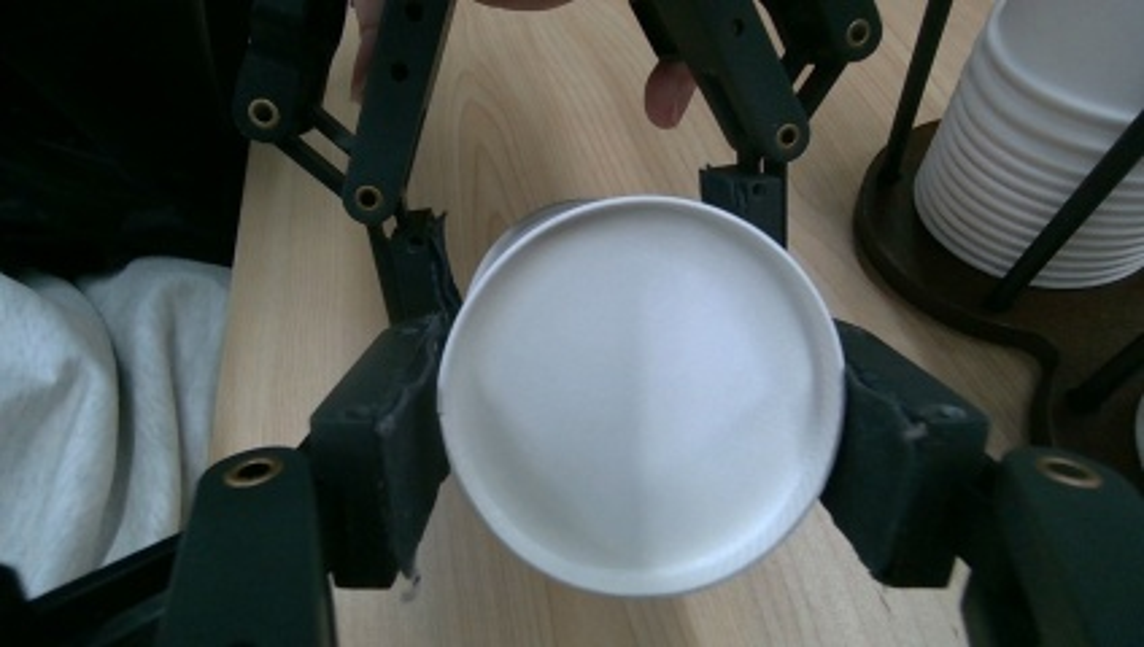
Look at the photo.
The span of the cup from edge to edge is 0.056 metres.
